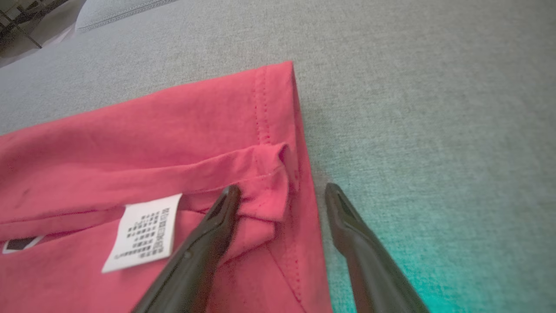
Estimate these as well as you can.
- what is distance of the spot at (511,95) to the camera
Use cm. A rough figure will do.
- roughly 10 cm
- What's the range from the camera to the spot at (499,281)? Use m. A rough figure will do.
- roughly 0.07 m
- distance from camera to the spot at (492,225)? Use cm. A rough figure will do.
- roughly 8 cm
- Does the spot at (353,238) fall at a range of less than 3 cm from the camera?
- no
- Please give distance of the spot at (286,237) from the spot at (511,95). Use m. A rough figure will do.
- roughly 0.13 m
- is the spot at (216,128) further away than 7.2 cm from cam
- yes
